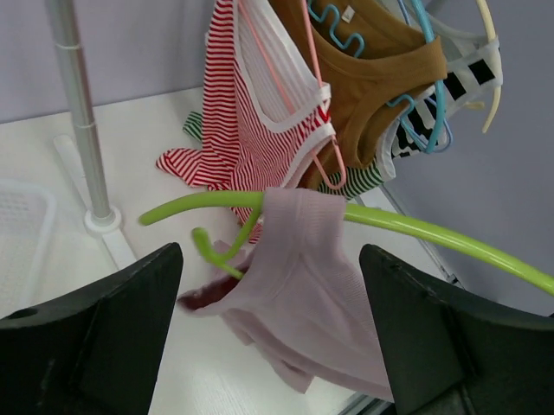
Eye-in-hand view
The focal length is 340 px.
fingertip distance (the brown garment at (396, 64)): 322 mm.
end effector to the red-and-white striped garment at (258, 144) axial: 322 mm.
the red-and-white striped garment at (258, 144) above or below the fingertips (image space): Above.
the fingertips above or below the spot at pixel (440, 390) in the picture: Above.
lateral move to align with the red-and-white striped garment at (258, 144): Left: 30 mm.
